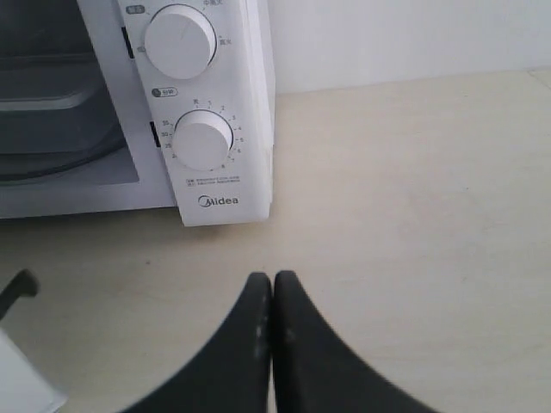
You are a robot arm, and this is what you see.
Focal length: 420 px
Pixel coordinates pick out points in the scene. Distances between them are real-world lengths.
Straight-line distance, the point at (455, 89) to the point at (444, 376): 45.9 centimetres.
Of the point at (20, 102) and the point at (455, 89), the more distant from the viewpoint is the point at (455, 89).
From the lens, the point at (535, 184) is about 42.4 centimetres away.
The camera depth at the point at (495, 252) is 35.7 centimetres.
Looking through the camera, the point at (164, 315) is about 34.0 centimetres away.
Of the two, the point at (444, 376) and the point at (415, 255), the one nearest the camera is the point at (444, 376).
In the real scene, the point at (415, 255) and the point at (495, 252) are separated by 6.5 centimetres, point to point.
